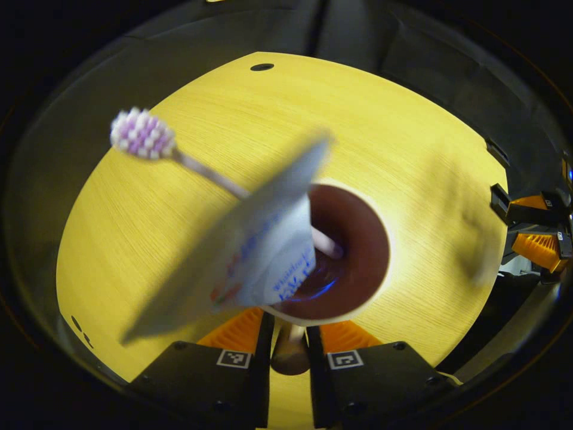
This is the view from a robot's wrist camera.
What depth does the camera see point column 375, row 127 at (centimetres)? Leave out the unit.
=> 23.2
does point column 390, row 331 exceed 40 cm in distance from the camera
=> no
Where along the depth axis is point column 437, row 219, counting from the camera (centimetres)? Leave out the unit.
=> 18.9
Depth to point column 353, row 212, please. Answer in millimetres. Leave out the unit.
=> 98
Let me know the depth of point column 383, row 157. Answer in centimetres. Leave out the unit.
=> 21.6
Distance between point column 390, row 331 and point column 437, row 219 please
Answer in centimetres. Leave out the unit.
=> 16.7
